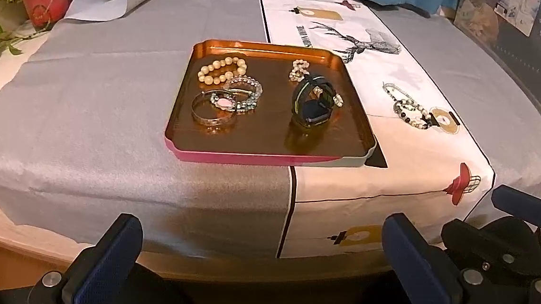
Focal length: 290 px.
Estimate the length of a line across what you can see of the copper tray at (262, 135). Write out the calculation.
Actual size ~ 26.0 cm
Opposite edges: (176, 99), (362, 108)
Size in pixels = sqrt((362 - 176)**2 + (108 - 99)**2) = 186 px
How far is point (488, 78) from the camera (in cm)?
55.8
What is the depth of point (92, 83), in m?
0.408
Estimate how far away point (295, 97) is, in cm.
35.3
